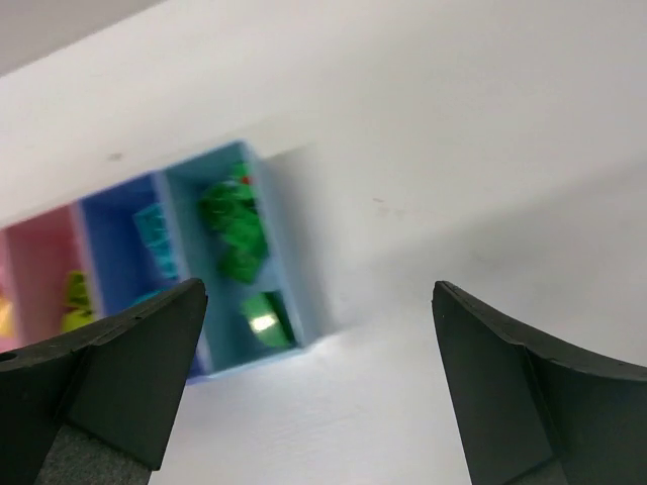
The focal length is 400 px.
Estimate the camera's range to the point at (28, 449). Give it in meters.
0.067
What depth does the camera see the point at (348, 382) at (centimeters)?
33.7
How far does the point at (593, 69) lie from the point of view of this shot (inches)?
13.3
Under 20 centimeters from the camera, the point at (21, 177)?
No
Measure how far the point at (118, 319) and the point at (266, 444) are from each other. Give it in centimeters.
28.5
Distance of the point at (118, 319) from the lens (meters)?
0.102
